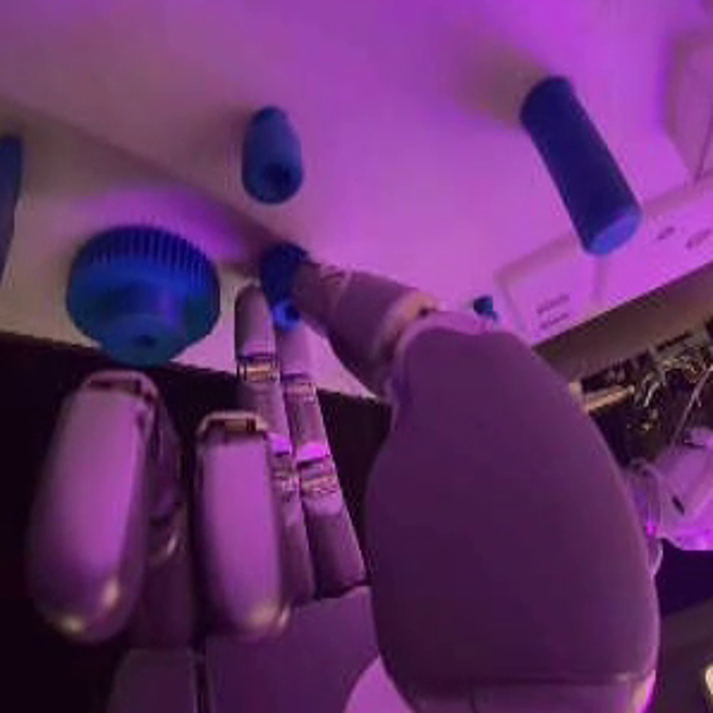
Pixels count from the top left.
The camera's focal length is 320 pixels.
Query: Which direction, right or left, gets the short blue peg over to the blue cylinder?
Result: right
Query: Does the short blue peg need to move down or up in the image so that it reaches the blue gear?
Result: down
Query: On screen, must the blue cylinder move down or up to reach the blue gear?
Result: down
